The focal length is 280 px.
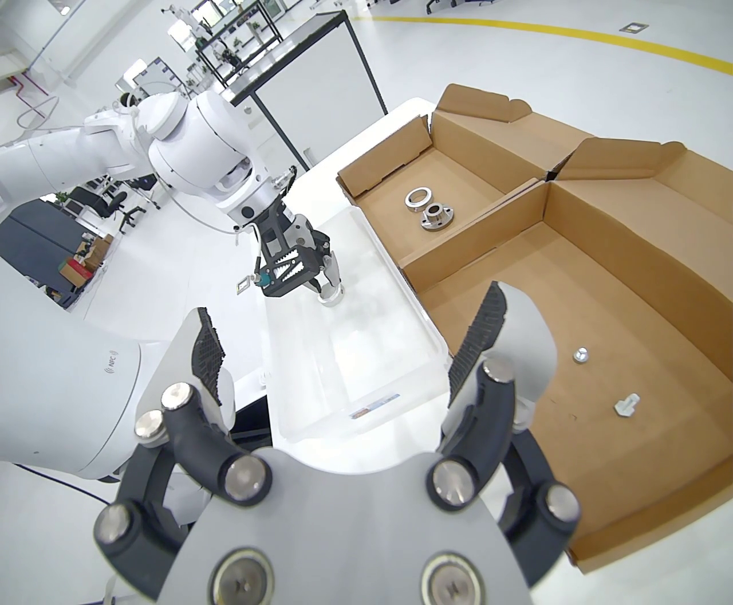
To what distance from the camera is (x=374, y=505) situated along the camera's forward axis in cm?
5.2

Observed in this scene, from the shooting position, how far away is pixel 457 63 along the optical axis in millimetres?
2119

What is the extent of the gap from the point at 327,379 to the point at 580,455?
12.01 inches

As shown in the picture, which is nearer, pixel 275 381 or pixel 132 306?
pixel 275 381

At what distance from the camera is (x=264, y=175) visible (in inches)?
13.02

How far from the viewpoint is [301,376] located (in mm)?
437

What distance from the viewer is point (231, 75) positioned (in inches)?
130.44

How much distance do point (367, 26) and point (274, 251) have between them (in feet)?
17.053

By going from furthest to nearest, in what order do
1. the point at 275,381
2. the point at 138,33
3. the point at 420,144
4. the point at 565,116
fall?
the point at 138,33, the point at 565,116, the point at 420,144, the point at 275,381

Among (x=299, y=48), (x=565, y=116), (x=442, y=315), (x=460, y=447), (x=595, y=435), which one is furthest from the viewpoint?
(x=565, y=116)

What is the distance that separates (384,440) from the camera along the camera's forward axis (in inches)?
12.90

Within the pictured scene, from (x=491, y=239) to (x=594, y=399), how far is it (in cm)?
22.0

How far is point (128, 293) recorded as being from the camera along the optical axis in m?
2.960

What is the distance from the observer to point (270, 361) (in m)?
0.355

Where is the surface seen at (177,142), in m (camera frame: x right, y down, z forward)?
(-0.184, -0.157, 0.284)

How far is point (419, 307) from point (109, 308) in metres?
3.901

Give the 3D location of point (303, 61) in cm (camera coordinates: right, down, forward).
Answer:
(-15.6, -72.7, 84.3)

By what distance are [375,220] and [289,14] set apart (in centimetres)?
574.7

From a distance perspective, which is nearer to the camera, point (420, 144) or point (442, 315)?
point (442, 315)

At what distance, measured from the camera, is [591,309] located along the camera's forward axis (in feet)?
0.950

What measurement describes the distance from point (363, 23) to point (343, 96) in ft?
15.184

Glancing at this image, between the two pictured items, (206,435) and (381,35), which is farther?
(381,35)

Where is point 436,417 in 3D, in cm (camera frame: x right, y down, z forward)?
(9.6, 14.4, 31.2)
